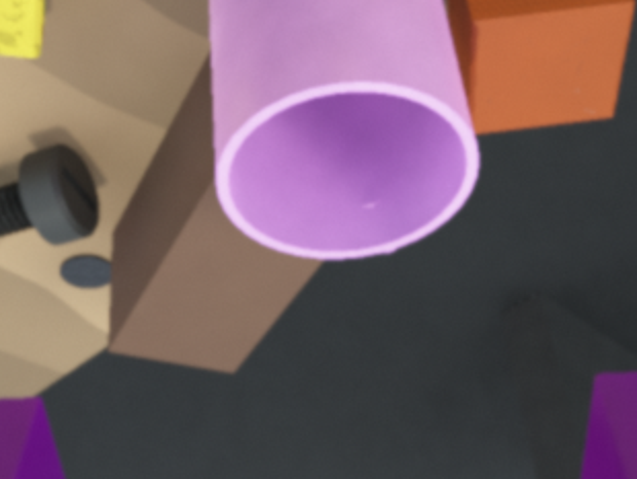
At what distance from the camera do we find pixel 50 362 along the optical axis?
1.780 ft

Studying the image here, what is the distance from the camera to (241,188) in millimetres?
306

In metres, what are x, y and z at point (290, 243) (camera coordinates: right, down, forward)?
(-0.008, 0.001, 0.311)

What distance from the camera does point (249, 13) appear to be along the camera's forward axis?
0.952 ft

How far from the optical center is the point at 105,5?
1.198 ft

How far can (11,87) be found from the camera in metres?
0.391

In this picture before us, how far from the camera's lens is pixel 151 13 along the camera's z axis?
369 millimetres

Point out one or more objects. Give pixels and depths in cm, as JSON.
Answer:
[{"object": "cube", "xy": [537, 19], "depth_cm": 31.9}, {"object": "coin", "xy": [87, 272], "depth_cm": 48.1}, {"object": "block", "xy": [194, 255], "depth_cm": 38.0}, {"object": "mug", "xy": [329, 29], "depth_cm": 27.2}, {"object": "bolt", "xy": [35, 200], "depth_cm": 39.4}]

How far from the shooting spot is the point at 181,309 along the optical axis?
1.332 ft

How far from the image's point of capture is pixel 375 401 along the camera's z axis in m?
1.927
